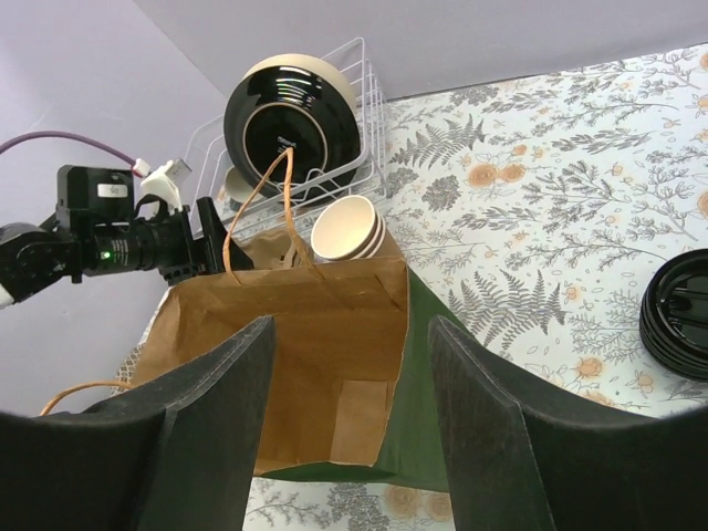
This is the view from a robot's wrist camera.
Which is closest to the camera between the spot at pixel <25, 129> and the spot at pixel <648, 391>?
spot at pixel <648, 391>
Give me the range from the camera to the spot at pixel <229, 291>. (Unit: mm)
343
Who's farther from the camera here, the spot at pixel <18, 163> or the spot at pixel <103, 336>?
spot at pixel <103, 336>
